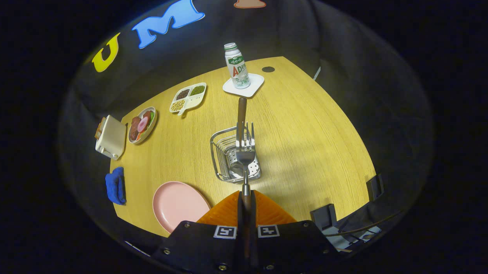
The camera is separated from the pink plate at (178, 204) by 25.5 cm.
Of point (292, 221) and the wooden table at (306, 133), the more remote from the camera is the wooden table at (306, 133).
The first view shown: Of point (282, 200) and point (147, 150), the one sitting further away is point (147, 150).
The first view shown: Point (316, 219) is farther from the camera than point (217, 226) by 10.6 cm.
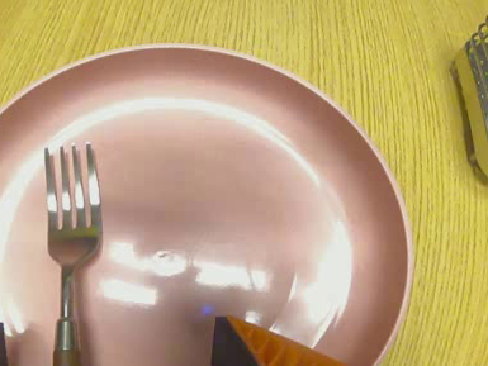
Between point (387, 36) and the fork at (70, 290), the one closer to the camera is the fork at (70, 290).
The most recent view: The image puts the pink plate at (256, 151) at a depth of 18.7 cm.
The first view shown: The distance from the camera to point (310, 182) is 23.3 cm.
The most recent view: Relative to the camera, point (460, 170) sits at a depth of 21.1 cm.
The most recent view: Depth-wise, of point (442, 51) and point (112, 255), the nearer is point (112, 255).
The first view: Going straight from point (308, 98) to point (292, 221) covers 39.2 cm.
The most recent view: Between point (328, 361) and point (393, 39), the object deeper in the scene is point (393, 39).
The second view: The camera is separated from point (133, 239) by 16.9 cm.
